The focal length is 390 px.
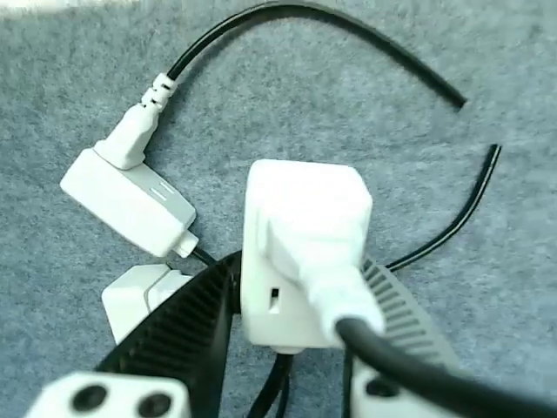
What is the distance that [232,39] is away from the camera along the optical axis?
0.502ft

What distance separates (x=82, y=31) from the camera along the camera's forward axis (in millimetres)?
159

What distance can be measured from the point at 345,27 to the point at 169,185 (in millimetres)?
96

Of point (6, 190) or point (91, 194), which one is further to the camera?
point (6, 190)

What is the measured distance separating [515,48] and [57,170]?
19.5 centimetres

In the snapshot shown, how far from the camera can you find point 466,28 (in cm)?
14.1

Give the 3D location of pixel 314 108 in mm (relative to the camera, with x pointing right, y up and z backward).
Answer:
(15, 40, -157)

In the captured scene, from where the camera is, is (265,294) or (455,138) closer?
(265,294)

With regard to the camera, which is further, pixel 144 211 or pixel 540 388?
pixel 540 388

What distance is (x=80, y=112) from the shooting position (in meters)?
0.171

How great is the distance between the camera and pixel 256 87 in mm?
158

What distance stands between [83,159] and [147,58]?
4.8 centimetres

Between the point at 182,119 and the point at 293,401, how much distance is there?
0.497 ft

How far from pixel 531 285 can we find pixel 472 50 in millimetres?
101

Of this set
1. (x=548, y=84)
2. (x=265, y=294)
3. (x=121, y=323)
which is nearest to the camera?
(x=265, y=294)

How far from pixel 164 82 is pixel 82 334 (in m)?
0.143

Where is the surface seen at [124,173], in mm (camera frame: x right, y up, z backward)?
(-59, 14, -152)

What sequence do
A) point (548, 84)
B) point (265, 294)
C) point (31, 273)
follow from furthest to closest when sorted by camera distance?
point (31, 273)
point (548, 84)
point (265, 294)

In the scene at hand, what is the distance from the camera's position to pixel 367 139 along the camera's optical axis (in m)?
0.158

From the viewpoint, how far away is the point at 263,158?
0.167 meters

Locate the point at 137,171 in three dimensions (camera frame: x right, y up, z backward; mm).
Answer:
(-57, 15, -158)

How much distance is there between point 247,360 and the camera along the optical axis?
0.663 feet

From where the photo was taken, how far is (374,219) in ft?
0.553
